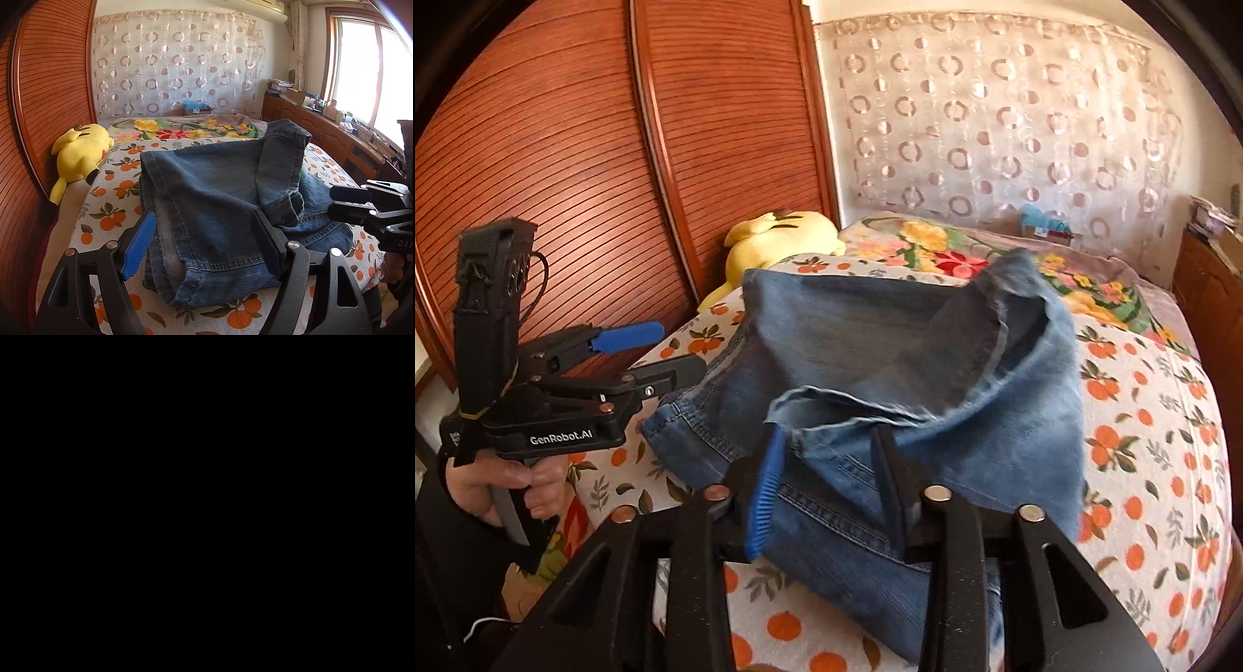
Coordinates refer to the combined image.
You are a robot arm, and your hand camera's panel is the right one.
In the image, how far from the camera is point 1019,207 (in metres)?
1.491

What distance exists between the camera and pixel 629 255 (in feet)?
2.280

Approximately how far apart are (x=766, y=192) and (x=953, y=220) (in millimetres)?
1287

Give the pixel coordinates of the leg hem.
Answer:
(829, 409)

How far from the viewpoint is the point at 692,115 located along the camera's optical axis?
65.6 centimetres

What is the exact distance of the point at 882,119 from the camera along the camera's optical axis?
5.240 feet

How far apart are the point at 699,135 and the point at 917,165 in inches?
56.53

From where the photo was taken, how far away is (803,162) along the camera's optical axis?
108.3 cm

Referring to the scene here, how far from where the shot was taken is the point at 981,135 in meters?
1.358

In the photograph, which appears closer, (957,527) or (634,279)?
(957,527)

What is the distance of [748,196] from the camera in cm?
92.7

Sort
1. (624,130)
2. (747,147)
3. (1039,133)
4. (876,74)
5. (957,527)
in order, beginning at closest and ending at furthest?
(957,527) < (624,130) < (747,147) < (1039,133) < (876,74)

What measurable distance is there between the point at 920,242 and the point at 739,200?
63.8cm

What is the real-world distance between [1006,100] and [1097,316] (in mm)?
1333

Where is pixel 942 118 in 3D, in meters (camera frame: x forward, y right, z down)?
(1.411, 0.648, -1.325)

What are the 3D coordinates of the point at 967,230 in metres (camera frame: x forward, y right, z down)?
(1.168, 0.564, -0.486)

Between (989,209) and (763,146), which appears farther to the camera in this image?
(989,209)

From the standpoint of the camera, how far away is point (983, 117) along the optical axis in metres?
1.275
